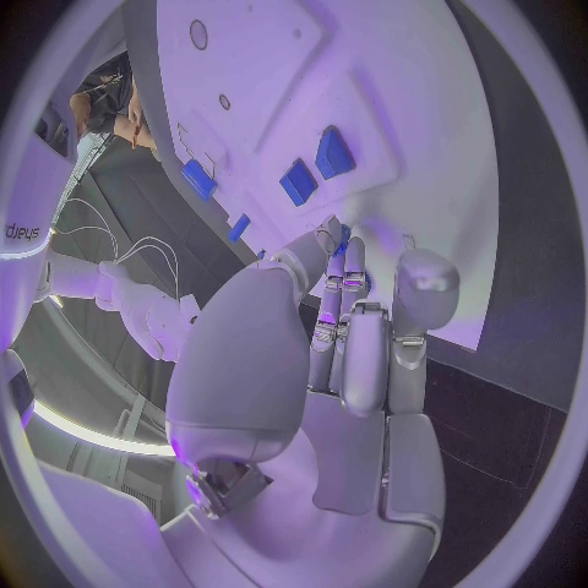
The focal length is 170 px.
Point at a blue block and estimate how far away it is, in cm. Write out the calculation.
Pixel: (299, 183)
Edges: (290, 169), (308, 197)
Apparent size = sqrt((308 - 290)**2 + (197 - 169)**2) = 33 px
Actual size ~ 2.1 cm
Depth = focal length * actual size / apparent size = 170 * 2.1 / 33 = 10.8 cm
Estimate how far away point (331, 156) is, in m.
0.076
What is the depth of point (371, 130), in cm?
6.4
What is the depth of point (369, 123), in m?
0.062
